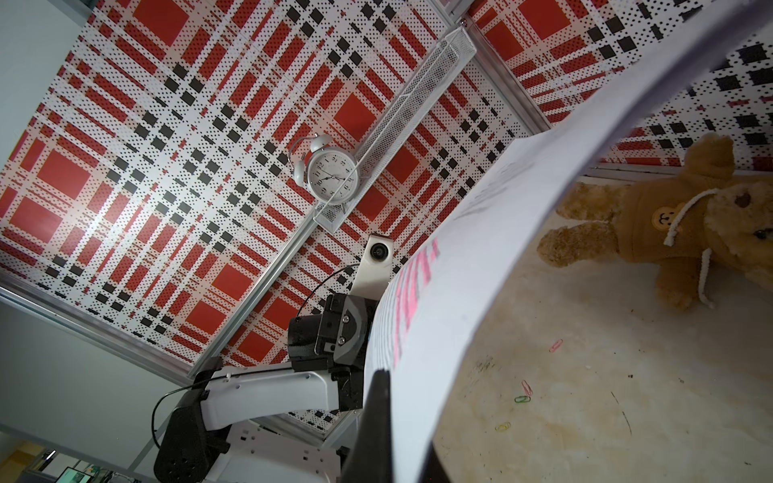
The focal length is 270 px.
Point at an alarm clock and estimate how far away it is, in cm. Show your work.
Pixel: (331, 170)
Opposite edges: (310, 158), (356, 191)
Size in the image = √((356 - 310)² + (191 - 158)²) = 57 px
Physical size ≈ 11.0 cm
Depth = focal length × physical size / size in the image = 270 × 11.0 / 57 = 52.1 cm
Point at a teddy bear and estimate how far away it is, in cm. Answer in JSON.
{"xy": [696, 218], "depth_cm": 33.5}
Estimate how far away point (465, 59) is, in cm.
52.7
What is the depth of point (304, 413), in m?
0.798
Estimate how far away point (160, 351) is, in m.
0.682
